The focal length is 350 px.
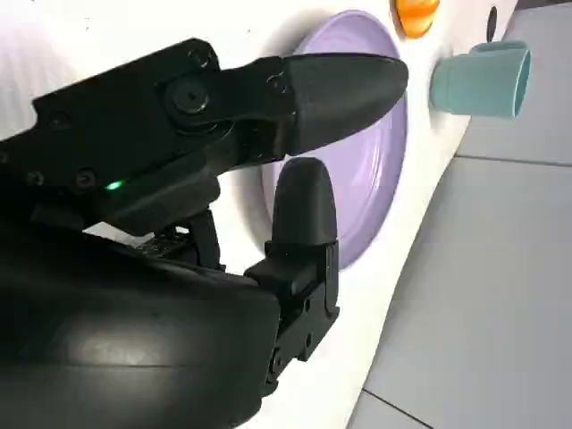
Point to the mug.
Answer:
(478,80)

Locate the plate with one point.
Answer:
[381,162]

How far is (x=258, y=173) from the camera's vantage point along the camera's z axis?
0.769 feet
